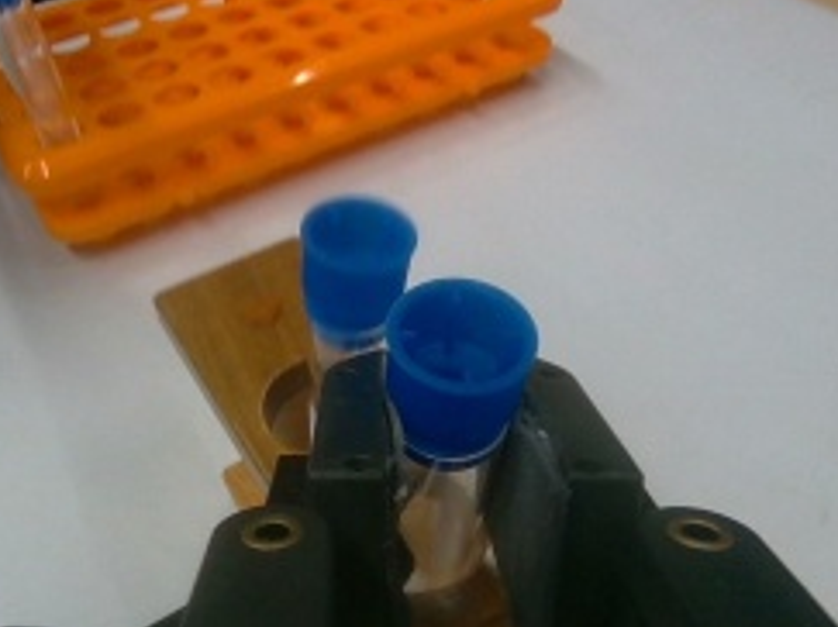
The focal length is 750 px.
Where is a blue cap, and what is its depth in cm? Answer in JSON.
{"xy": [463, 329], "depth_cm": 7.6}
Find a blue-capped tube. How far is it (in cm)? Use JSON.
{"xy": [5, 29], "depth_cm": 23.1}
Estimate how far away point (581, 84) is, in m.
0.36
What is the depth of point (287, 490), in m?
0.09
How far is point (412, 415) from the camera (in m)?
0.08
